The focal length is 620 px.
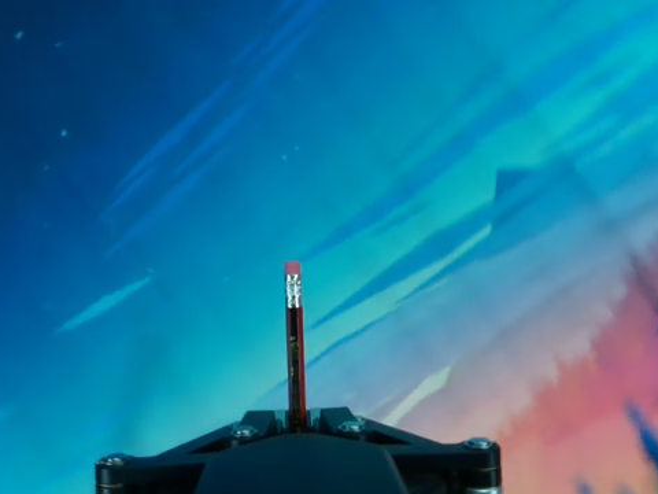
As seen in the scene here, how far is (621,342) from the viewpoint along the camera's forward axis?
0.34 meters

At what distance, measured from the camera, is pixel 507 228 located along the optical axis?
34.2cm

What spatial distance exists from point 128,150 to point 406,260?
16.3 centimetres

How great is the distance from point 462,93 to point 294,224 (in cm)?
11.5

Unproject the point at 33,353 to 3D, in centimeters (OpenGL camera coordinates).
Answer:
(-16.2, -5.8, -33.3)

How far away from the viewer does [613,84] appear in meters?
0.34

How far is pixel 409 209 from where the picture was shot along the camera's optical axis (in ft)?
1.12

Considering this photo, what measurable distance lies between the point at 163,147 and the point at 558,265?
0.22 metres

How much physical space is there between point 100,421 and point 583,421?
264 mm

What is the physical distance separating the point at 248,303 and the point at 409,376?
97mm

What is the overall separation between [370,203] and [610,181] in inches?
5.12

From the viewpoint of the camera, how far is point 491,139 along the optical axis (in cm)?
34.1

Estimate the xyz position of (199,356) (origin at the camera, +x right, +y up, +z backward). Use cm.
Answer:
(-7.1, -6.0, -33.6)

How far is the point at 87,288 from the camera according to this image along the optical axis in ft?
1.09

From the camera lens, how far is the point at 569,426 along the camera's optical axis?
1.129 feet

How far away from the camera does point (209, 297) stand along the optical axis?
33.6cm

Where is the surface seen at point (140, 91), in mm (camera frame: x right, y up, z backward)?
(-102, 84, -333)

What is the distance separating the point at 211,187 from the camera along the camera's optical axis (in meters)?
0.34
